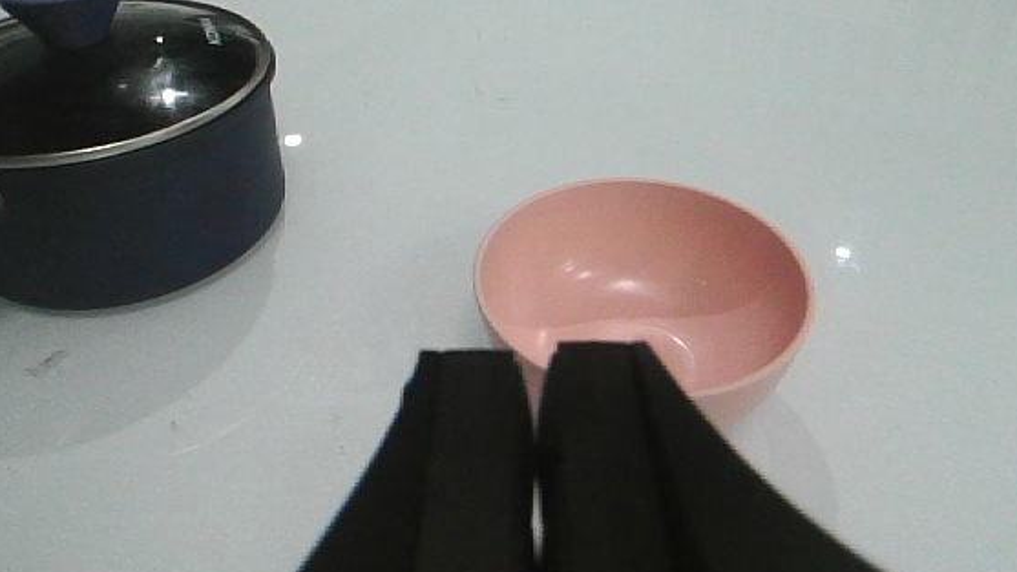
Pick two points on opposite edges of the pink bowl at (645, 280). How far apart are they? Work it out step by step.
Physical size: about 13.0 cm
Edge pixels: (476, 285), (810, 320)
Size in pixels = sqrt((810 - 476)^2 + (320 - 285)^2) = 336 px
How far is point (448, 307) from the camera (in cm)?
42.8
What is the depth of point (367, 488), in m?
0.084
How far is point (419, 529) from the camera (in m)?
0.079
